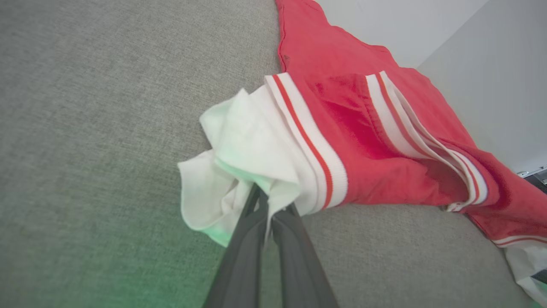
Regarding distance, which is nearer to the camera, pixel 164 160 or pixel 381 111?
pixel 164 160

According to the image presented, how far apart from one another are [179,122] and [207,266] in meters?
0.076

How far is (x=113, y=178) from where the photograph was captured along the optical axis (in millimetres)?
95

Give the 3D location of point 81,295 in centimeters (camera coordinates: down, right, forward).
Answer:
(5.7, -7.3, 7.6)

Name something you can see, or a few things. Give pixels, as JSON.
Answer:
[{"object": "pale wall", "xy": [491, 77]}]

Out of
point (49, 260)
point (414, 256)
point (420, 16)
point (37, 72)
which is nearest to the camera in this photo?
point (49, 260)

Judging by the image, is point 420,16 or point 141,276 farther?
point 420,16

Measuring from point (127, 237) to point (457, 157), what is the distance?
19.8cm

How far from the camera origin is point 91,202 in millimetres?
88

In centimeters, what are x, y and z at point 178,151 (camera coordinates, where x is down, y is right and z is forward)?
(0.2, -5.0, 11.2)

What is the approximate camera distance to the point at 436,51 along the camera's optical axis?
579 mm

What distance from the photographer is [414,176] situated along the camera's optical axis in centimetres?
14.3

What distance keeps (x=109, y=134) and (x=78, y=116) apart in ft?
0.056

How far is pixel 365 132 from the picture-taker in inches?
5.62

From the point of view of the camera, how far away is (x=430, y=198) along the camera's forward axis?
0.163m

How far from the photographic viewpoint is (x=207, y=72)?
146 millimetres

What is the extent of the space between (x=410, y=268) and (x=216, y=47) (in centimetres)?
21.3

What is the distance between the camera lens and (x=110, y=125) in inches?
4.12
